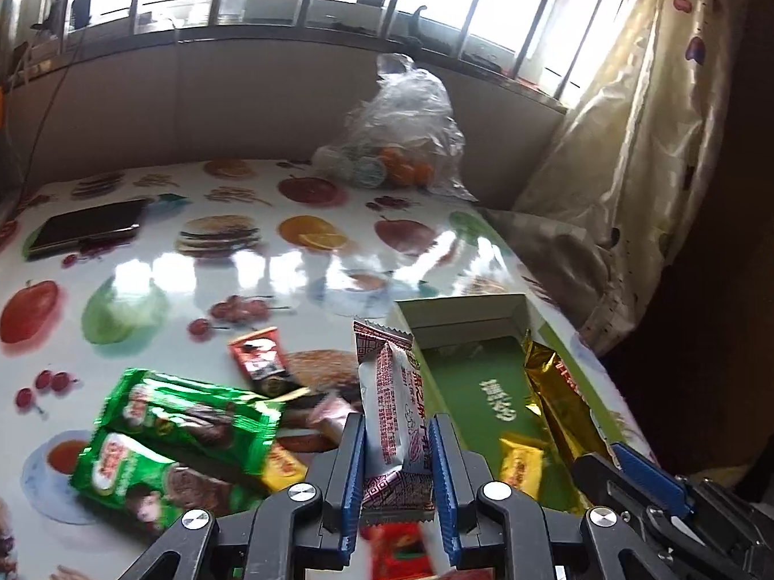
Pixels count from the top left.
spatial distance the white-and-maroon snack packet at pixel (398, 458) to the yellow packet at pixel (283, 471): 0.109 m.
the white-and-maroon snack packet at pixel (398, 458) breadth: 0.020 m.
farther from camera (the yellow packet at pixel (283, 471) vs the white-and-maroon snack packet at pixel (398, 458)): The yellow packet.
